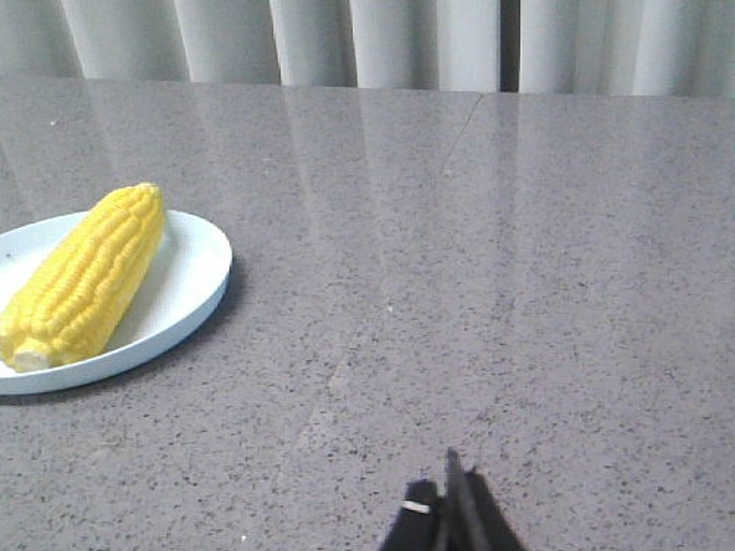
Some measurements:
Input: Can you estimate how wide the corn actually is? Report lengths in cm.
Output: ~5.4 cm.
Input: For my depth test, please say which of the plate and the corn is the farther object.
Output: The plate.
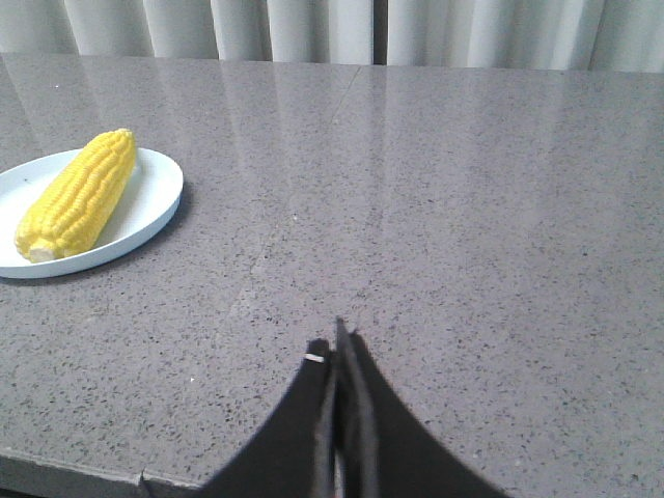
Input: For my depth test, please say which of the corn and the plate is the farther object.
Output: The plate.
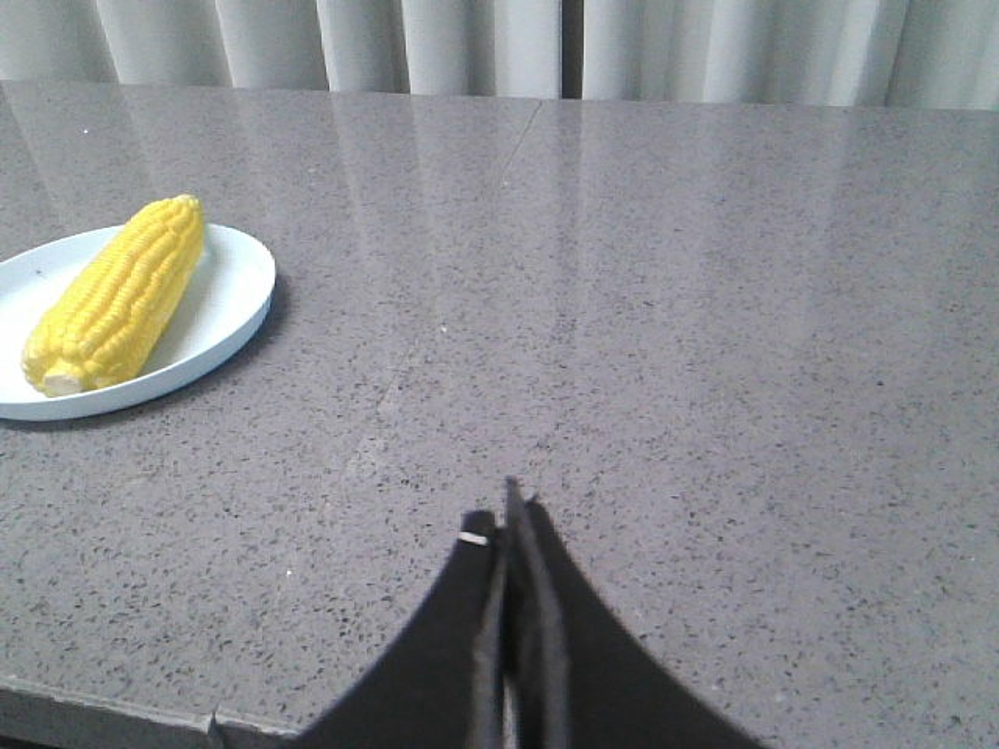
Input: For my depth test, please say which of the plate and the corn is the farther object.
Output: The plate.
